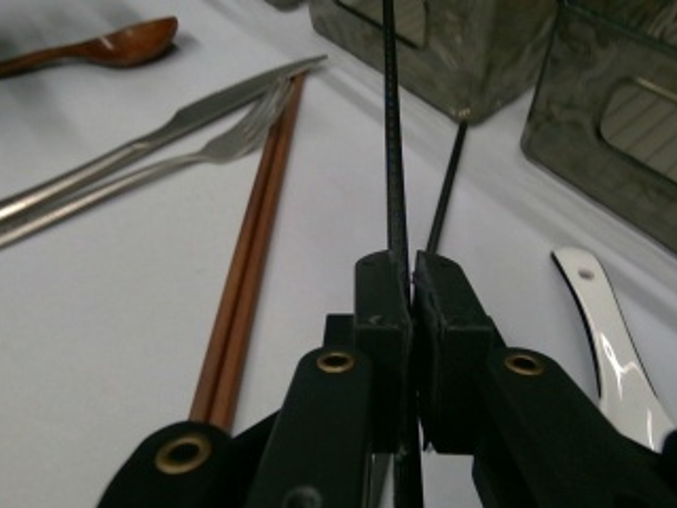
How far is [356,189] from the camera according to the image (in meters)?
0.230

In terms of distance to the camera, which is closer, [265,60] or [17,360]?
[17,360]

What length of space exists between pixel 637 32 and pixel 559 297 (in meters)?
0.099

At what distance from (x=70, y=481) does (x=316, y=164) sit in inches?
6.76

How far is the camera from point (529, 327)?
0.177 meters

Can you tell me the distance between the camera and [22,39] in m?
0.360

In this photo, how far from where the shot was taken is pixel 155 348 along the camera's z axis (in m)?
0.195

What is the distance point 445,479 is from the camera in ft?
0.484

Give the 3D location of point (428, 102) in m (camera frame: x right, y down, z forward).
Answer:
(0.051, -0.085, 0.258)

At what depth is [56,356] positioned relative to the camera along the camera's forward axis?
0.653ft

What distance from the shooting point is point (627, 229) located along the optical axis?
19.9cm

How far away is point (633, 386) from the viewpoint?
15.4 cm

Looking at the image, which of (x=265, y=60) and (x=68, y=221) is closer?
(x=68, y=221)

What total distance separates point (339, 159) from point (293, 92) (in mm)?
63

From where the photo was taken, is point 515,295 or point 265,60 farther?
point 265,60

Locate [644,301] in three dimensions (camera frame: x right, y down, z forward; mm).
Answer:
(124, 19, 181)

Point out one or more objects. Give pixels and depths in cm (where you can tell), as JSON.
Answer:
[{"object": "white spoon", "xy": [612, 339], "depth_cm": 16.2}, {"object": "black chopstick", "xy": [392, 149]}]

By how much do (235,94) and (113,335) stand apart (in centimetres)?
15.5
